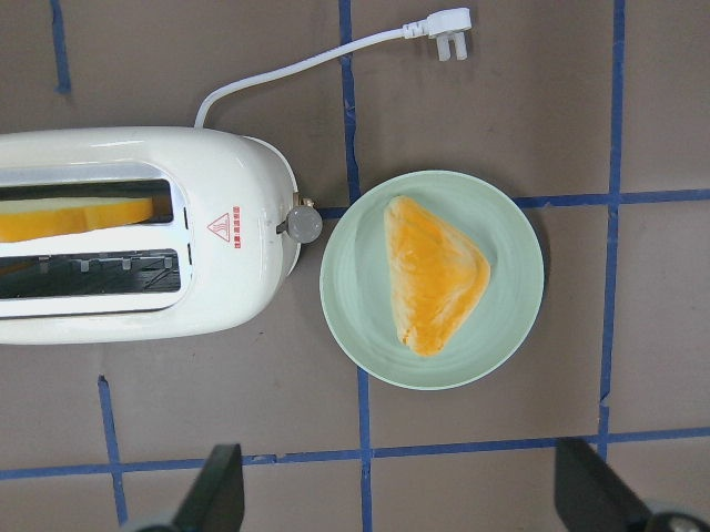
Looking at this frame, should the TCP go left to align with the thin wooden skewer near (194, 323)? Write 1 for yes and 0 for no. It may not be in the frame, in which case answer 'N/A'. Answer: N/A
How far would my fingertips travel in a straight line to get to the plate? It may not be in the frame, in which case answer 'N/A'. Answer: 34.2 centimeters
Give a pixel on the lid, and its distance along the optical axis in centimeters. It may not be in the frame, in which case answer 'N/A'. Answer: N/A
